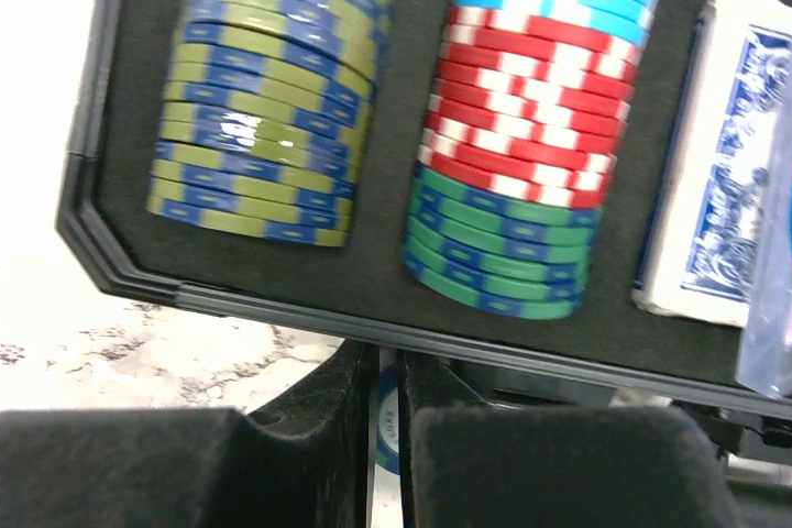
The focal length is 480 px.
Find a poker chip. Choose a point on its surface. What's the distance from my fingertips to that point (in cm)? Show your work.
Where the fingertips would meet: pixel (391, 327), depth ~ 14.9 cm
Poker chip: pixel (530, 96), depth ~ 8.4 cm
Forward = object depth - fingertip depth = 8.4 - 14.9 = -6.5 cm
Right of the fingertips ~ 2.7 cm
Down from the fingertips ~ -4.9 cm
Distance = sqrt(forward**2 + right**2 + down**2) = sqrt((-6.5)**2 + 2.7**2 + (-4.9)**2) = 8.6 cm
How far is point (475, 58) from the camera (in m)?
0.087
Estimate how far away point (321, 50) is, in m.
0.082
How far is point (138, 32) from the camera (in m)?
0.092
